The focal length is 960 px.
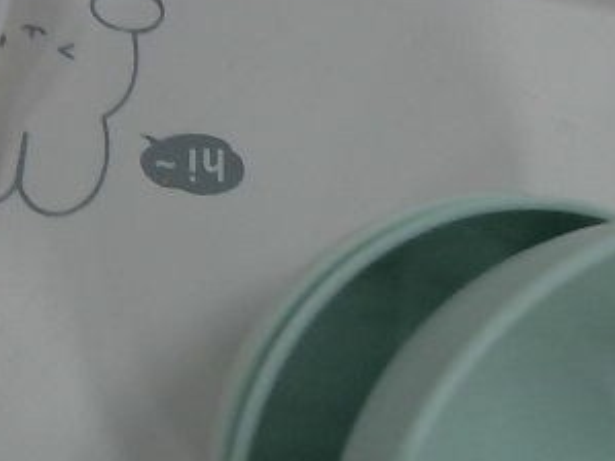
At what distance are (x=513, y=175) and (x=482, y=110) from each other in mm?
23

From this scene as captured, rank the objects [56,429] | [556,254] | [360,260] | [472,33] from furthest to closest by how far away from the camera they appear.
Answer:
1. [472,33]
2. [56,429]
3. [360,260]
4. [556,254]

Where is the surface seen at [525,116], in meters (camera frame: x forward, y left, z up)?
(0.295, -0.068, 0.035)

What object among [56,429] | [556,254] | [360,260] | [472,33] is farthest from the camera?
[472,33]

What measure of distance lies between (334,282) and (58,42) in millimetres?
99

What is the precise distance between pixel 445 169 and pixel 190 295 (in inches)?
3.34

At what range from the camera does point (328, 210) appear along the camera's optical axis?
27.8 cm

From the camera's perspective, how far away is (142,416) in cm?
26.7

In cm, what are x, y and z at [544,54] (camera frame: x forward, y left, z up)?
(29.5, -7.4, 5.5)

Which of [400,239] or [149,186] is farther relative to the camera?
[149,186]

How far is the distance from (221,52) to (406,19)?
0.189 feet

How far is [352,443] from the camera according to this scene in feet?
0.666

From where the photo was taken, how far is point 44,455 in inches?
10.22

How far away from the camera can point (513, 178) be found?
29.6 cm

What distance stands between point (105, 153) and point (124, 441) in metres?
0.078

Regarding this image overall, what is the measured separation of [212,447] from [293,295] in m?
0.059

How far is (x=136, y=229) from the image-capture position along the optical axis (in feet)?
0.857

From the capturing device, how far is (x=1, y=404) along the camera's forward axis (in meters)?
0.255

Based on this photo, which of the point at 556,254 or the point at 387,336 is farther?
the point at 387,336

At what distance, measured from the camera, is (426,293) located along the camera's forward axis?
243 mm

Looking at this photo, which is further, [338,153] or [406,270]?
[338,153]

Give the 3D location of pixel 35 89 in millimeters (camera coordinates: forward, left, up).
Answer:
(250, 72, 37)

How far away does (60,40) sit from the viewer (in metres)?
0.251
